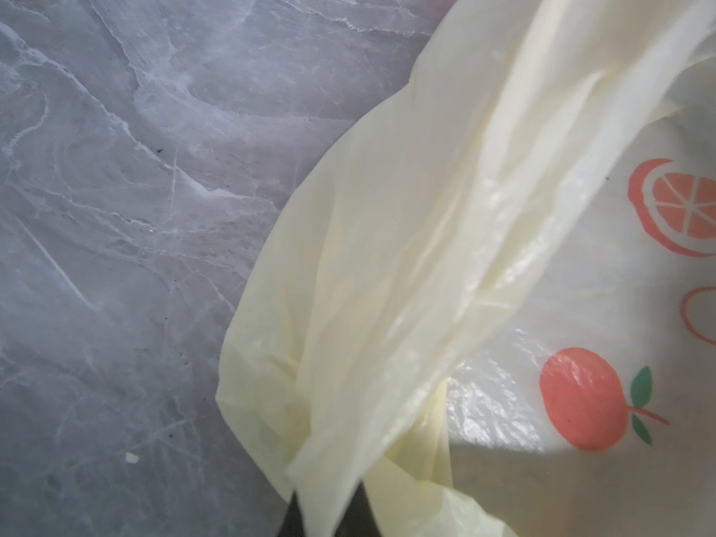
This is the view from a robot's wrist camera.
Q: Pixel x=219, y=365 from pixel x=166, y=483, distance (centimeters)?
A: about 4.8cm
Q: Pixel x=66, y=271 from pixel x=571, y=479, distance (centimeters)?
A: about 25.9cm
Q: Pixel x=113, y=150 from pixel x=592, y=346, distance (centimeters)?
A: about 28.1cm
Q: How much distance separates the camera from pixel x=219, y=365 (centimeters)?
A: about 13.6cm
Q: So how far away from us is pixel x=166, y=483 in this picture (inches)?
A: about 4.7in
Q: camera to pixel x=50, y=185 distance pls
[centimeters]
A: about 15.1cm
